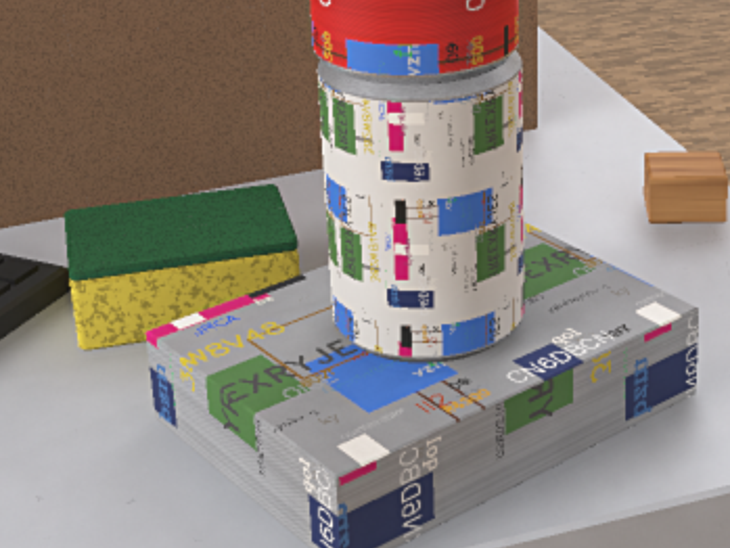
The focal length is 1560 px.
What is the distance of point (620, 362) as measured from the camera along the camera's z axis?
591 millimetres

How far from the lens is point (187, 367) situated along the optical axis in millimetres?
596

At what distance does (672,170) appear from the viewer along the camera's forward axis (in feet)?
2.500

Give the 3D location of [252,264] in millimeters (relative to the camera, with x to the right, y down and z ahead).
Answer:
(-48, -4, 684)

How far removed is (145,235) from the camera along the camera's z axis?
69.5 cm

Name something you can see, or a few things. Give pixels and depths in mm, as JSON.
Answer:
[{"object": "block", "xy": [685, 187], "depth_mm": 756}, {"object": "sponge", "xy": [172, 258], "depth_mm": 675}, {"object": "can", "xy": [425, 212], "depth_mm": 551}, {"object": "box", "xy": [413, 425], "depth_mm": 547}]

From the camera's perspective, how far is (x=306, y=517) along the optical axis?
0.551 metres

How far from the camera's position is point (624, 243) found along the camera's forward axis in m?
0.751

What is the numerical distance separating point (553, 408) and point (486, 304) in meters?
0.046

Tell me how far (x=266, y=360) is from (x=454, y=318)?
73 millimetres

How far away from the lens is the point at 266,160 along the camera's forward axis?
0.836 meters

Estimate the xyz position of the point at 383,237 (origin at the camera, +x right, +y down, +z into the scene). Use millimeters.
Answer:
(7, -13, 559)

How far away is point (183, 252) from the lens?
2.224 ft
